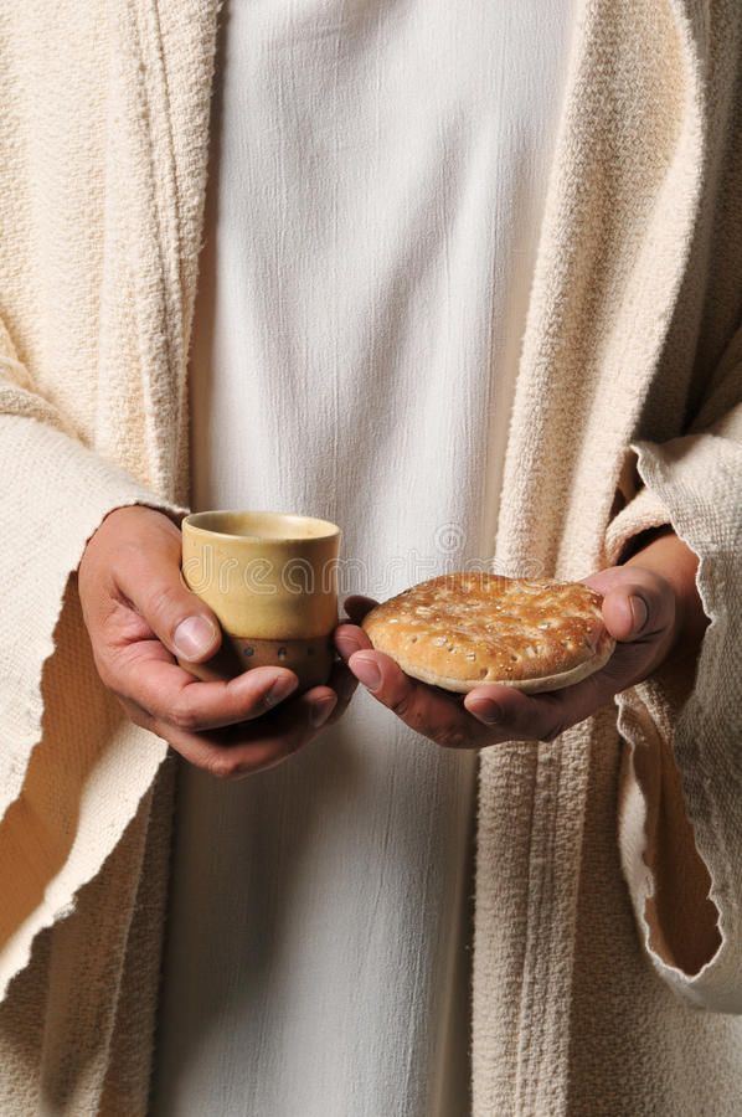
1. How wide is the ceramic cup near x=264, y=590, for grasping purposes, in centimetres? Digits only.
8.7
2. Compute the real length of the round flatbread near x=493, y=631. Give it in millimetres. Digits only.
122
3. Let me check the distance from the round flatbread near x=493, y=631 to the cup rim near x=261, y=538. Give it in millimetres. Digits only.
126
